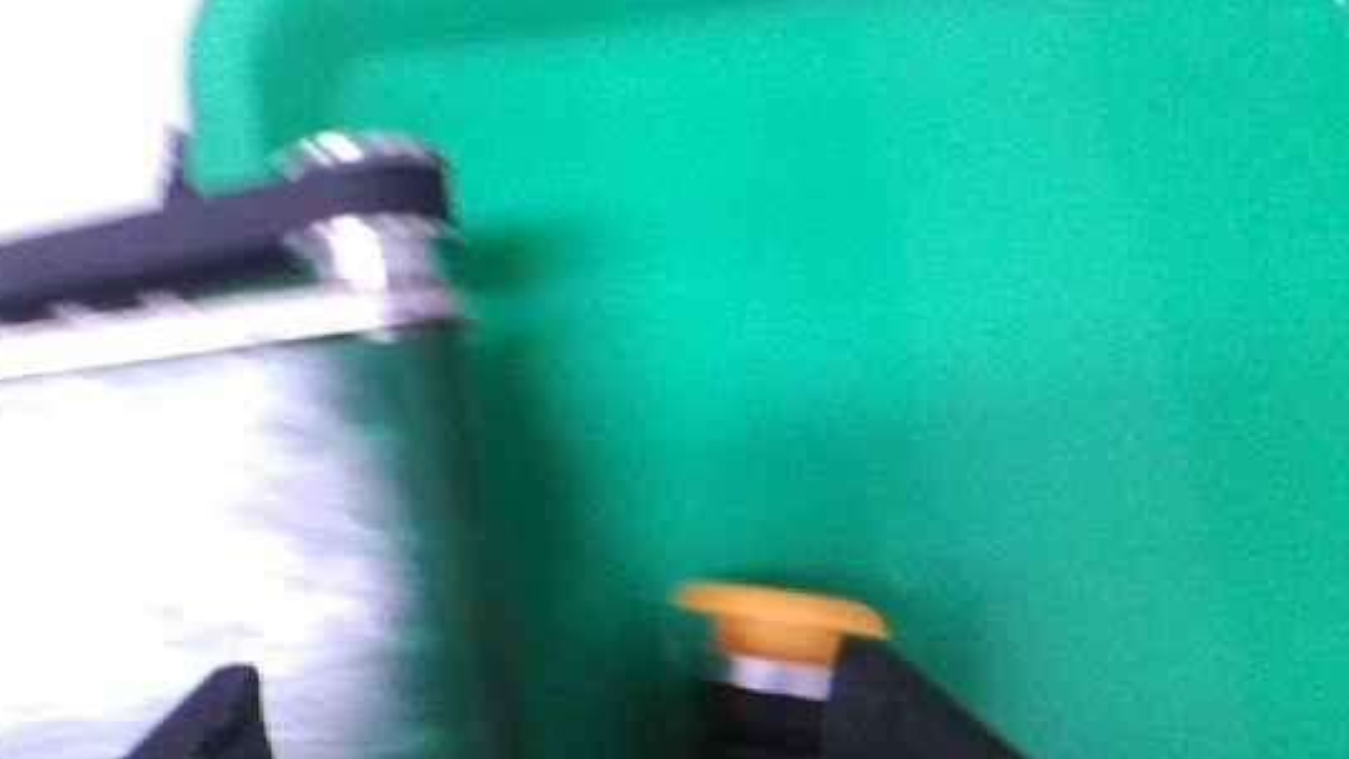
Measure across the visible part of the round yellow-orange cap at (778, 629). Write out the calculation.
Physical span ≈ 1.2 cm
Opposite edges: (775, 660), (784, 590)
Span in the image = √((784 - 775)² + (660 - 590)²) = 71 px
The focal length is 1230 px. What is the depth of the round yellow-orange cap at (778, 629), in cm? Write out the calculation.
Distance = focal length × physical span / span in the image = 1230 × 1.2 / 71 = 20.8 cm
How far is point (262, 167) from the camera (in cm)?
22.3
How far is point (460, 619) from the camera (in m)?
0.18
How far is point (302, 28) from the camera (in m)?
0.23
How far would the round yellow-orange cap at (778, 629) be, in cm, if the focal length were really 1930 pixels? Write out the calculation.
Distance = focal length × physical span / span in the image = 1930 × 1.2 / 71 = 32.6 cm
